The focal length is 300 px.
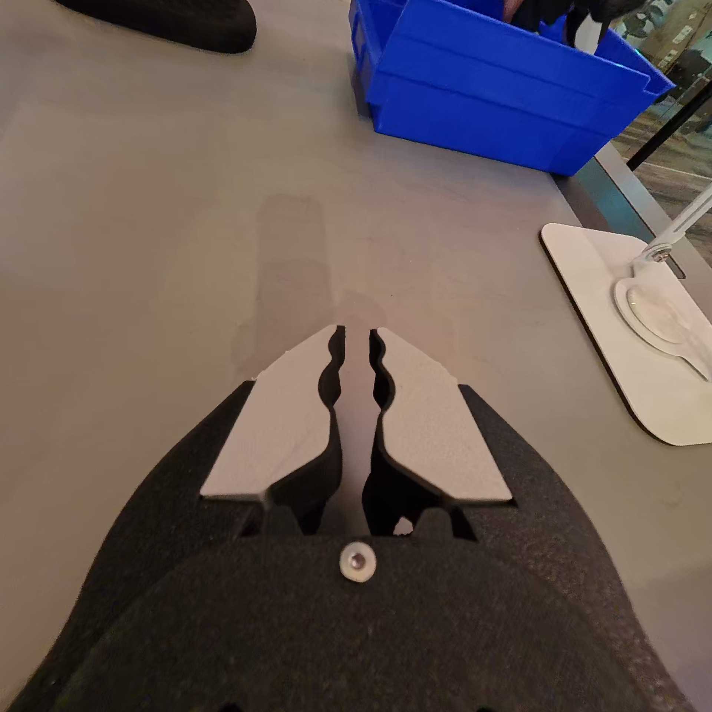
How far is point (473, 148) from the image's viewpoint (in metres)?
0.337

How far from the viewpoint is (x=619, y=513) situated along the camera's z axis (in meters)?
0.183

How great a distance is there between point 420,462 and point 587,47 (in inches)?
20.38

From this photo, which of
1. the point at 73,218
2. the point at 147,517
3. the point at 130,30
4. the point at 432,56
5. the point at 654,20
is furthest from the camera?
the point at 654,20

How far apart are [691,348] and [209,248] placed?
1.331 ft

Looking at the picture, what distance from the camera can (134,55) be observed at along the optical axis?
0.271 m

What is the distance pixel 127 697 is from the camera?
0.036m

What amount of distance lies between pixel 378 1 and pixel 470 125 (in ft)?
0.687

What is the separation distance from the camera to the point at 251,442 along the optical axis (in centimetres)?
7.3

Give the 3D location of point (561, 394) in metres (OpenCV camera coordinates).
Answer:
(0.148, 0.028, 0.215)

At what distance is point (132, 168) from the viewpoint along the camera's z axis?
0.212 m

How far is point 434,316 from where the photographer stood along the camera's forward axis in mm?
220

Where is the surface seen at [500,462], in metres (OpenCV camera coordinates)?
(0.034, 0.025, 0.070)

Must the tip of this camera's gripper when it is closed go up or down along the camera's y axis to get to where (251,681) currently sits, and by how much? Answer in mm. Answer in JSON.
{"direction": "down", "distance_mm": 52}

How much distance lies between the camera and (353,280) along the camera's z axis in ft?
0.710

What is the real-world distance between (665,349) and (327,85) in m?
0.428

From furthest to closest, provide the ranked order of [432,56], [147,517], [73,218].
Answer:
[432,56], [73,218], [147,517]

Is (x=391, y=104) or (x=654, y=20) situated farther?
(x=654, y=20)

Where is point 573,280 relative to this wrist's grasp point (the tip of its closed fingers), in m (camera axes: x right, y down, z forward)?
(0.199, -0.058, 0.132)

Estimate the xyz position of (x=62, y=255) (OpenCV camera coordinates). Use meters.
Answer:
(-0.167, -0.057, 0.170)

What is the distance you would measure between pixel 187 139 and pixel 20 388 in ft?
0.703

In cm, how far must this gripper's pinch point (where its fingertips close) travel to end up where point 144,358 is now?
11.3

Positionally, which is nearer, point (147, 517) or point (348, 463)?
point (147, 517)

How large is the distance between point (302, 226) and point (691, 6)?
20.788ft

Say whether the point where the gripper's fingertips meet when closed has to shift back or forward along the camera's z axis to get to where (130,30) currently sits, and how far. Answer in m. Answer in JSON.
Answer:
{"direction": "forward", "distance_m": 0.144}

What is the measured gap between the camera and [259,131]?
26.7cm

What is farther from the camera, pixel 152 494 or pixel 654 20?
pixel 654 20
